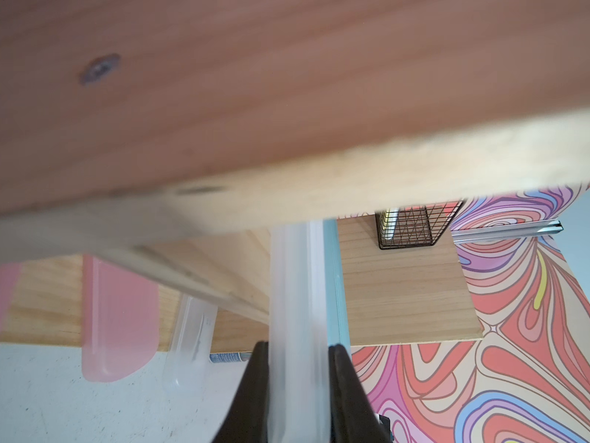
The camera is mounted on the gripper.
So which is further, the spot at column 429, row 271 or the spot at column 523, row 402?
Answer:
The spot at column 523, row 402.
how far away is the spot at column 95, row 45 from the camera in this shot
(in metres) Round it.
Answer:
0.07 metres.
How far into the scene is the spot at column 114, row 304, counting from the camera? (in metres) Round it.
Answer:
0.26 metres.
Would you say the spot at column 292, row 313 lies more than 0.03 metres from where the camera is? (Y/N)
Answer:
Y.
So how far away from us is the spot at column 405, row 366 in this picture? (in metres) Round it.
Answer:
0.68 metres.
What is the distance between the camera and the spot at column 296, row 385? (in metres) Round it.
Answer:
0.07 metres.
